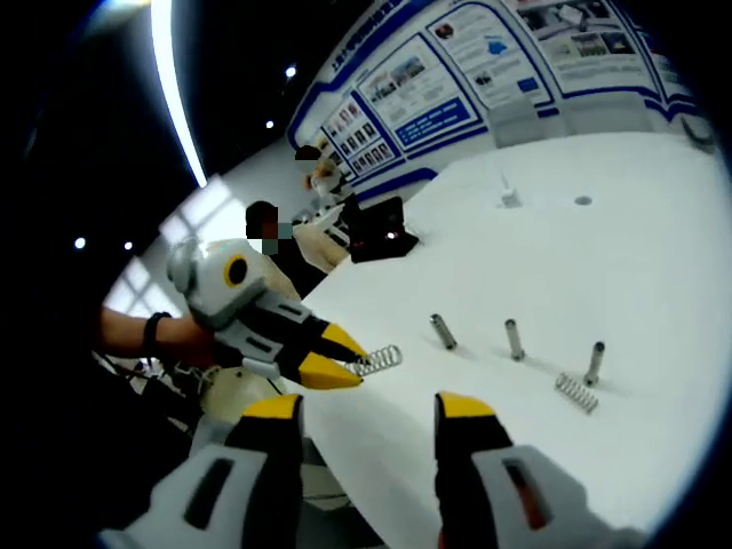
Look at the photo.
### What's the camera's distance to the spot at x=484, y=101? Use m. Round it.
It's roughly 1.48 m from the lens.

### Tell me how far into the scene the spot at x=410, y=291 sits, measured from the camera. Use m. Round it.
Roughly 0.45 m.

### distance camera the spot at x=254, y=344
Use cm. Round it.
Close to 18 cm.

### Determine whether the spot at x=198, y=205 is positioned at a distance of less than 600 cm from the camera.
yes

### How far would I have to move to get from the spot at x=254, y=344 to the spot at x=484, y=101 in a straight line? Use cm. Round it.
238 cm or so.

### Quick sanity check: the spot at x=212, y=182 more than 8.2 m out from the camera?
no

